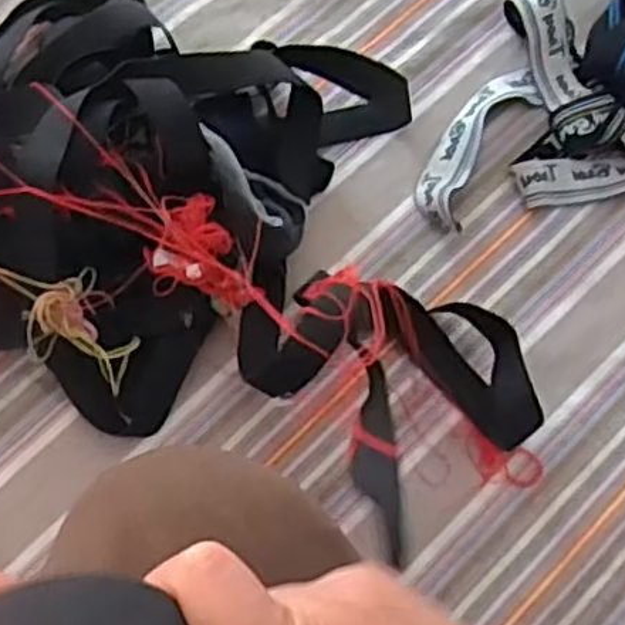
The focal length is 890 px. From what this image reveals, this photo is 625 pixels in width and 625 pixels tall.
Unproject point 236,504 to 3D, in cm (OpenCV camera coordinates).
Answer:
(-3.3, 8.1, 37.1)

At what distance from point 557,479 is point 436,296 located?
0.137m

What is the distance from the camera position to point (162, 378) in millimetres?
535

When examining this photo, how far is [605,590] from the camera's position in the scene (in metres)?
0.558

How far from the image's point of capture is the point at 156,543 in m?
0.352

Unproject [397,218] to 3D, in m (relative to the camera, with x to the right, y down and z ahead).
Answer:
(0.054, -0.063, 0.612)

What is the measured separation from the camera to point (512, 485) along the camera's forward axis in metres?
0.567

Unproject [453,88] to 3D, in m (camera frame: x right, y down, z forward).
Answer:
(0.097, -0.158, 0.654)

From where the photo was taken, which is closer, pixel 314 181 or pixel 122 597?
pixel 122 597

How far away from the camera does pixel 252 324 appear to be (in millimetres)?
536

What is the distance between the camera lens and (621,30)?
2.174ft

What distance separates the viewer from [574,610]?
0.550 m

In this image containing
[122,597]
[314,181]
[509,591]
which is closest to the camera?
[122,597]

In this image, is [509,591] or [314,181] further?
[314,181]

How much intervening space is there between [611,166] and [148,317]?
0.338m

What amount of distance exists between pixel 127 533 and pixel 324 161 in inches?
12.84

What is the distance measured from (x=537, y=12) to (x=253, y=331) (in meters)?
0.317

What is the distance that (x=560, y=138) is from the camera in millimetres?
635

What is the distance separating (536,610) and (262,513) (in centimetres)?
24.8

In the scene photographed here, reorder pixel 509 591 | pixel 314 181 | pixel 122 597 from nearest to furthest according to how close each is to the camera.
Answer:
pixel 122 597, pixel 509 591, pixel 314 181

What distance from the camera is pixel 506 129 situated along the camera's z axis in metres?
0.641

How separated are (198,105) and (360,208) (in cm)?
12.9
